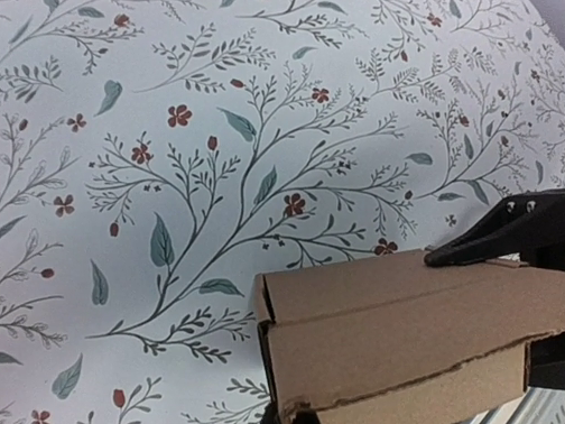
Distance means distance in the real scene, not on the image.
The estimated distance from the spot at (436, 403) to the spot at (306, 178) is 17 centimetres.
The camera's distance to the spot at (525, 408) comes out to 27 centimetres.
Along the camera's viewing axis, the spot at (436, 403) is 12 centimetres out.
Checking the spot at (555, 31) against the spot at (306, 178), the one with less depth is the spot at (306, 178).
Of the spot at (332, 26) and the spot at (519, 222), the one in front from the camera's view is the spot at (519, 222).
